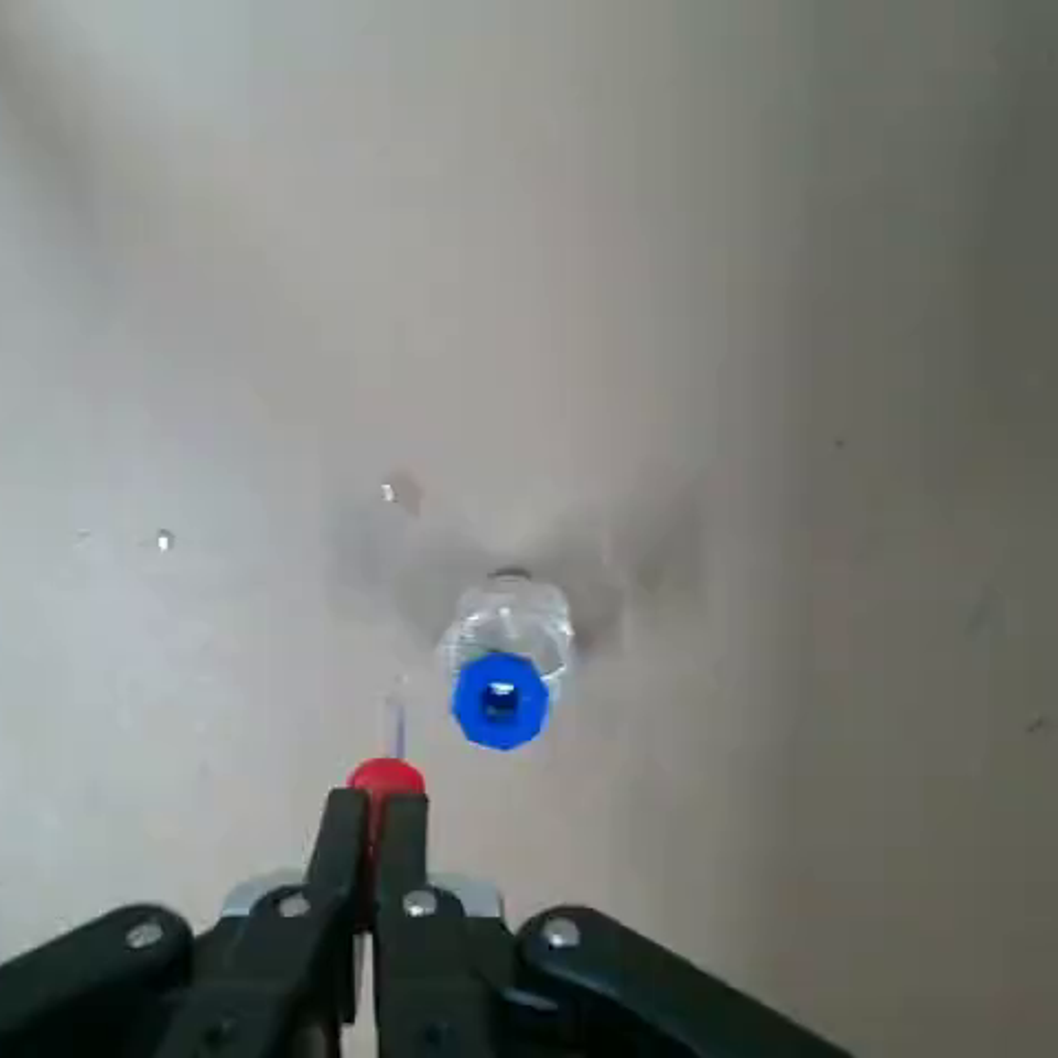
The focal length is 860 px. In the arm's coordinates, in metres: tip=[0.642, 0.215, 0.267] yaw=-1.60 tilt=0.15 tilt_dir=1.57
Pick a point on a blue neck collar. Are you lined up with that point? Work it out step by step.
Blue neck collar: at (494, 699)
Going straight down, the gripper lands at: (487, 597)
Gap right in the image ≈ 0.007 m
Gap up in the image ≈ -0.028 m
Image right, in the arm's axes = (cos(yaw), sin(yaw)) = (cos(-1.60), sin(-1.60)) = (-0.029, -1.000)
Image up, in the arm's axes = (-sin(yaw), cos(yaw)) = (1.000, -0.029)
Move = gap right × image right + gap up × image up = 0.007 × (-0.029, -1.000) + (-0.028) × (1.000, -0.029) = (-0.028, -0.006) m
Target = tip + move = (0.642, 0.215) + (-0.028, -0.006) = (0.614, 0.209) m
Length of the move = √((-0.028)² + (-0.006)²) = 0.029 m
Lined up (within 0.02 m)? 0.029 ≥ 0.02, so no
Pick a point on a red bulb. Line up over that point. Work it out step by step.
Red bulb: at (382, 774)
Going straight down, the gripper lands at: (487, 597)
Gap right in the image ≈ 0.000 m
Gap up in the image ≈ 0.011 m, ignoring height (the point only appears below the landing spot because of the viewpoint)
Image right, in the arm's axes = (cos(yaw), sin(yaw)) = (cos(-1.60), sin(-1.60)) = (-0.029, -1.000)
Image up, in the arm's axes = (-sin(yaw), cos(yaw)) = (1.000, -0.029)
Move = gap right × image right + gap up × image up = 0.000 × (-0.029, -1.000) + 0.011 × (1.000, -0.029) = (0.011, 0.000) m
Target = tip + move = (0.642, 0.215) + (0.011, 0.000) = (0.653, 0.215) m
Length of the move = √(0.011² + 0.000²) = 0.011 m
Lined up to begin with (within 0.02 m)? 0.011 < 0.02, so yes
